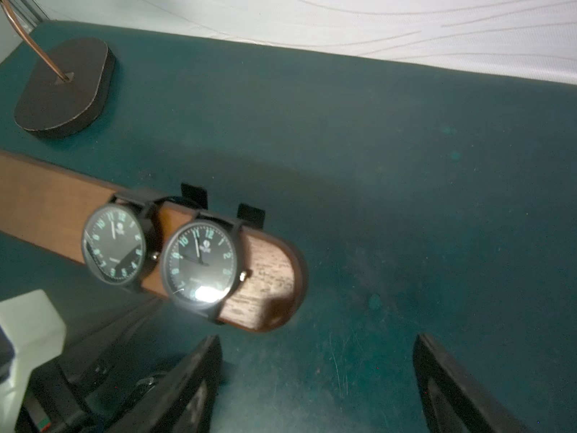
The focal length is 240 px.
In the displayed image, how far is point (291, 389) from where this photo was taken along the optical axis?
236 mm

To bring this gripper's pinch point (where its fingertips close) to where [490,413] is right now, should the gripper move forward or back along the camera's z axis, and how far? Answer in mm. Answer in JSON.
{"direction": "back", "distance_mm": 40}

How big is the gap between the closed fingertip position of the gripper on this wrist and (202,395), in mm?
42

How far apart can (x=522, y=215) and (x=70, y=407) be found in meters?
0.46

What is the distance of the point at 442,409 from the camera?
0.244 ft

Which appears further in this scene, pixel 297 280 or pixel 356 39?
pixel 356 39

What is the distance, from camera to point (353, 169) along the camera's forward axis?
1.080 feet

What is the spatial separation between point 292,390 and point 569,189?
40.8cm

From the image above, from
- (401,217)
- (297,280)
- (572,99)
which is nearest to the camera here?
(297,280)

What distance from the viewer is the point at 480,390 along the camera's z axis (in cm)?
6.3

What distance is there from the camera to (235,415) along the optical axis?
23.5cm

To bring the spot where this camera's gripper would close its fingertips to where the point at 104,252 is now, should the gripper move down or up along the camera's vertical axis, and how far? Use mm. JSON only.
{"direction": "up", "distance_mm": 32}

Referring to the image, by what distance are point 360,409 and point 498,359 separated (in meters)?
0.14

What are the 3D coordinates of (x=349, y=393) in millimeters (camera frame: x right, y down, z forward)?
(59, 156, 227)

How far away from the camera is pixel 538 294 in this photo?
0.23m

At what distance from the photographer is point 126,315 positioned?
22.6 centimetres

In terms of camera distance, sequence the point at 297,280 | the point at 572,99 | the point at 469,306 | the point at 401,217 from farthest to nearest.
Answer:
the point at 572,99 → the point at 401,217 → the point at 469,306 → the point at 297,280

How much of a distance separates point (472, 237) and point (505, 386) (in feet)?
0.46

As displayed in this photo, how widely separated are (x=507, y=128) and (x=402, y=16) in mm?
229

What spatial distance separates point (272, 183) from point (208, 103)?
7.65 inches

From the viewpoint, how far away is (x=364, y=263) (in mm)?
275

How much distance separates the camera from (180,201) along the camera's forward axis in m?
0.15

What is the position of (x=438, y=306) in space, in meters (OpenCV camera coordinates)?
(0.160, 0.090, 0.245)

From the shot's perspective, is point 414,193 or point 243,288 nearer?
point 243,288

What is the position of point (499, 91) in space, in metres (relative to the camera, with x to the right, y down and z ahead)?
(0.342, -0.190, 0.355)

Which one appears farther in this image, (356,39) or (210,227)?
(356,39)

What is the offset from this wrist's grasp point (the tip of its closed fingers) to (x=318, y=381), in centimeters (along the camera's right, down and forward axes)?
(1.9, 9.9, 13.9)
